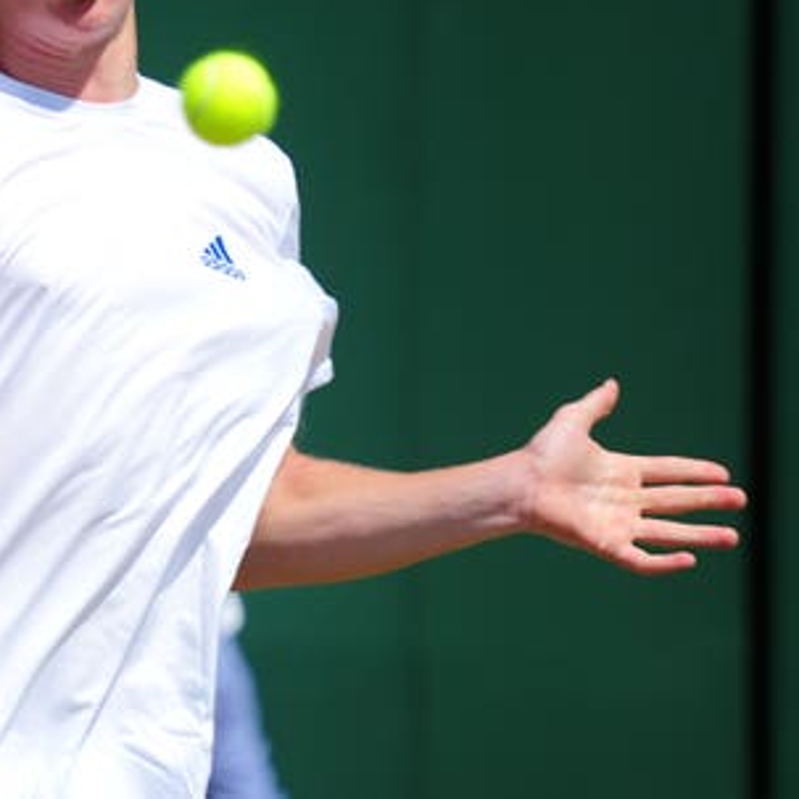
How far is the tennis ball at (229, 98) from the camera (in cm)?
577.3
